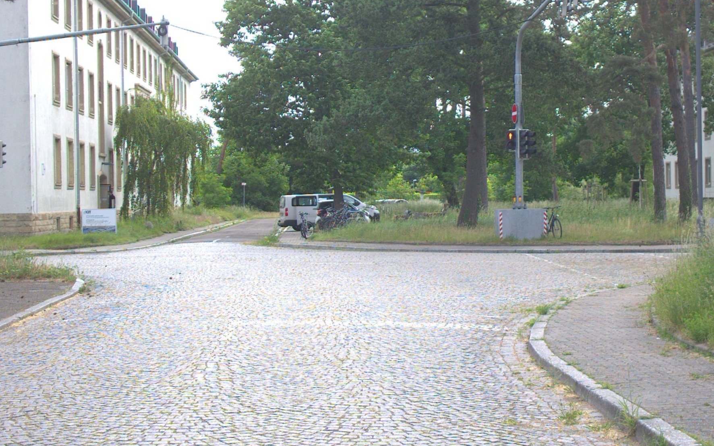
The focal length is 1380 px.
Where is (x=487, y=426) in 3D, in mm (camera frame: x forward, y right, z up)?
(9225, 873, -1347)

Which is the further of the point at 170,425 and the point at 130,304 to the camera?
the point at 130,304

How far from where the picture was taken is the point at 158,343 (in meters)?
14.6

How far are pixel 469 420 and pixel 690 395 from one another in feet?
5.67

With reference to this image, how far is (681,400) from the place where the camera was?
975 centimetres

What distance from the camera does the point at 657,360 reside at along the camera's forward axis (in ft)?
40.1

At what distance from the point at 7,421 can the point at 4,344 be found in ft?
20.0

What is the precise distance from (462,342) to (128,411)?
5.78 m

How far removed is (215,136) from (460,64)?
28275 millimetres

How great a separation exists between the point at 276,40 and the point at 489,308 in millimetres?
46398

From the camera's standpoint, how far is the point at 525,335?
51.8ft

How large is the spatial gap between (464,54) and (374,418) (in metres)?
37.6

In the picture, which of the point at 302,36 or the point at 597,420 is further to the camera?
the point at 302,36

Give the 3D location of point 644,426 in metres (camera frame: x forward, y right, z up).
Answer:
(8.84, 1.83, -1.30)

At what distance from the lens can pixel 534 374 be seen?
12.3m

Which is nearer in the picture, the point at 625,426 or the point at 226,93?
the point at 625,426

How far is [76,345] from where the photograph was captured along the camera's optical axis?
1464 centimetres

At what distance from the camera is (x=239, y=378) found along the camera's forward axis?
1155cm

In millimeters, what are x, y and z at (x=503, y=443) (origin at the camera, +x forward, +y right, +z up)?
(8587, 914, -1365)

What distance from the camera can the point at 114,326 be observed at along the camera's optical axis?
16.8 m

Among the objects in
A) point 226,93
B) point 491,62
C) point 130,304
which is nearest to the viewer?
point 130,304

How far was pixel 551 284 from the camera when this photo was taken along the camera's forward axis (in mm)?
24178

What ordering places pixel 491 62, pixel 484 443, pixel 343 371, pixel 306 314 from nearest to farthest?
pixel 484 443, pixel 343 371, pixel 306 314, pixel 491 62
